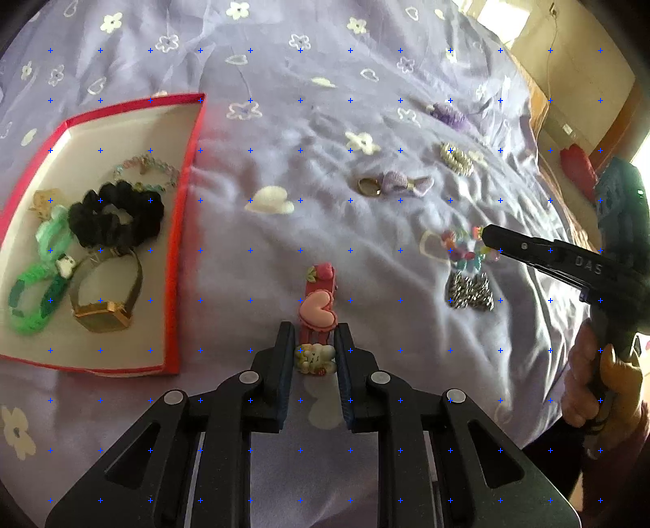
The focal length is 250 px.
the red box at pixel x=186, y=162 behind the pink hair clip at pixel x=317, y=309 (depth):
0.041 metres
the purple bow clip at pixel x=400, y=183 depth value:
0.205 metres
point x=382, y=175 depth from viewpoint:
0.231 metres
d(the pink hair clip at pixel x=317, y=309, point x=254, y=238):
0.067 metres
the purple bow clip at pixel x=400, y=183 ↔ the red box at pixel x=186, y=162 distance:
0.179 metres
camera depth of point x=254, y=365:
0.088 metres
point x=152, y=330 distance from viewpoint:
0.120 metres
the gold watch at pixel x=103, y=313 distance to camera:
0.100 metres
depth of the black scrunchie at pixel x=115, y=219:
0.126 metres
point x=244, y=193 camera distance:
0.188 metres
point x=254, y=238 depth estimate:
0.157 metres
